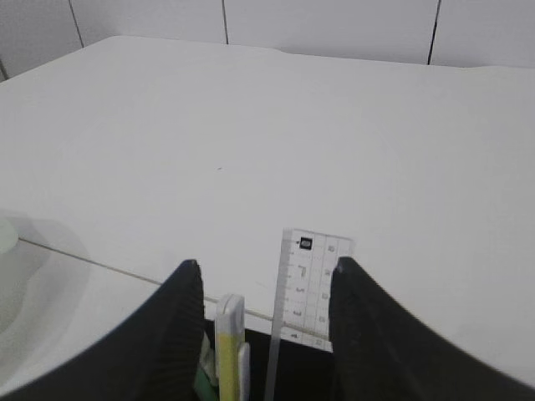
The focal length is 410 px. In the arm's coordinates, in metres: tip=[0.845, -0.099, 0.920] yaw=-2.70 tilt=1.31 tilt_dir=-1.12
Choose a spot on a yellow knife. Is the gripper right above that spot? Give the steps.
Yellow knife: at (227, 335)
Going straight down, the gripper lands at: (272, 396)
Gap right in the image ≈ -0.017 m
Gap up in the image ≈ 0.013 m
Image right, in the arm's axes = (cos(yaw), sin(yaw)) = (cos(-2.70), sin(-2.70)) = (-0.904, -0.427)
Image up, in the arm's axes = (-sin(yaw), cos(yaw)) = (0.427, -0.904)
Move = gap right · image right + gap up · image up = -0.017 · (-0.904, -0.427) + 0.013 · (0.427, -0.904) = (0.021, -0.004) m
Target = tip + move = (0.845, -0.099) + (0.021, -0.004) = (0.866, -0.103) m
Distance to move = √(0.021² + (-0.004)²) = 0.021 m
Lined up (within 0.02 m)? 0.021 ≥ 0.02, so no
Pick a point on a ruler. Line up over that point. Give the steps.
Ruler: at (308, 288)
Going straight down, the gripper lands at: (272, 396)
Gap right in the image ≈ 0.016 m
Gap up in the image ≈ 0.025 m
Image right, in the arm's axes = (cos(yaw), sin(yaw)) = (cos(-2.70), sin(-2.70)) = (-0.904, -0.427)
Image up, in the arm's axes = (-sin(yaw), cos(yaw)) = (0.427, -0.904)
Move = gap right · image right + gap up · image up = 0.016 · (-0.904, -0.427) + 0.025 · (0.427, -0.904) = (-0.004, -0.029) m
Target = tip + move = (0.845, -0.099) + (-0.004, -0.029) = (0.841, -0.128) m
Distance to move = √((-0.004)² + (-0.029)²) = 0.029 m
Lined up already (within 0.02 m)? 0.029 ≥ 0.02, so no
